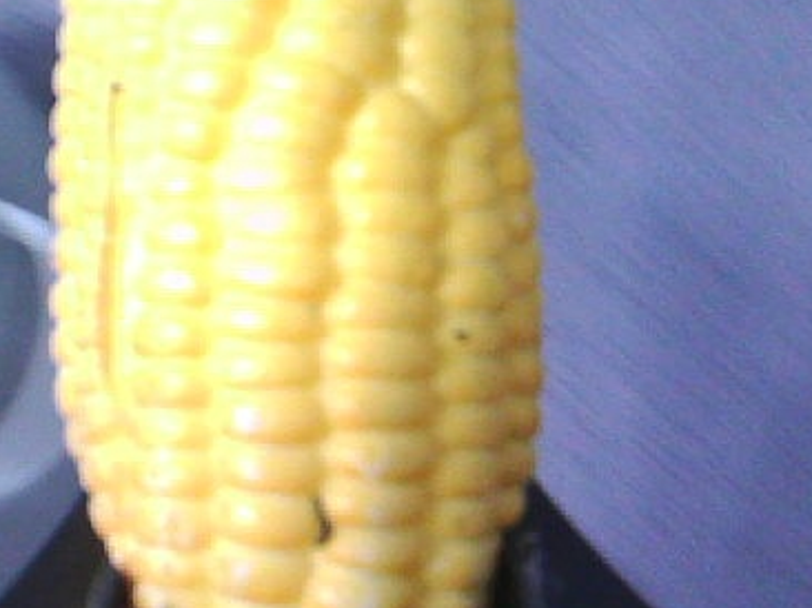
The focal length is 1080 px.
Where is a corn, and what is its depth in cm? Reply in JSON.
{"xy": [298, 282], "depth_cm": 7.7}
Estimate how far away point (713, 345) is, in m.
0.331
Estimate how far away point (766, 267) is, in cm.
33.7
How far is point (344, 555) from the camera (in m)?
0.077
